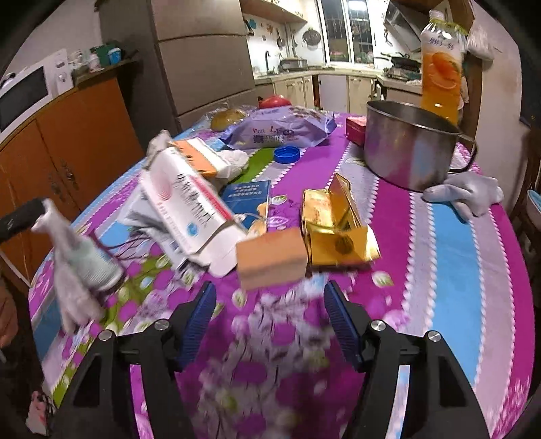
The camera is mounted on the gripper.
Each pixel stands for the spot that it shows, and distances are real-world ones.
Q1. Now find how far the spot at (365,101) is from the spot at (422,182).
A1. 109.6 in

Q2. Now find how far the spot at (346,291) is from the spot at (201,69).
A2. 38.2 in

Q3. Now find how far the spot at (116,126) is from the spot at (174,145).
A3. 32.4 in

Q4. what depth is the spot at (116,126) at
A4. 25.1 in

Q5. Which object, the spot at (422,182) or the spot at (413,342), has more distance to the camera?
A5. The spot at (422,182)

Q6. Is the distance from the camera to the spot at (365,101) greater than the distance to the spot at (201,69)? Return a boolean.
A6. True

